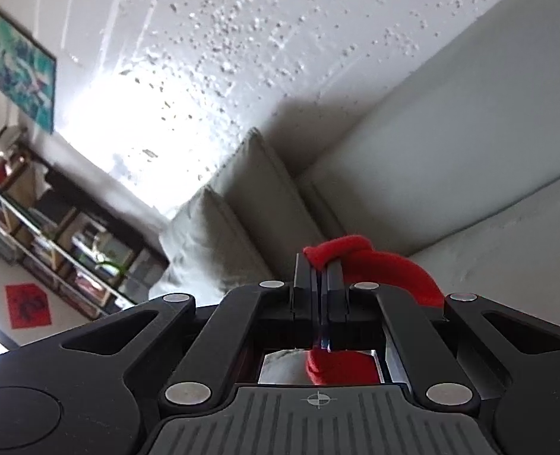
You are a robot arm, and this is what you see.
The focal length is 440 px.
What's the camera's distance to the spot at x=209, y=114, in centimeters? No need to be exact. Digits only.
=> 118
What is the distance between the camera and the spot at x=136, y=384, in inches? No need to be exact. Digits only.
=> 3
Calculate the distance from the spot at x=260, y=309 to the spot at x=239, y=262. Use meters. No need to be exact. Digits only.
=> 1.00
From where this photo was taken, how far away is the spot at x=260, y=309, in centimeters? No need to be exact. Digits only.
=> 10
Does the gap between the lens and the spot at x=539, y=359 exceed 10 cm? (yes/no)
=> no
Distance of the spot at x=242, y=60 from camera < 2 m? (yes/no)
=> yes
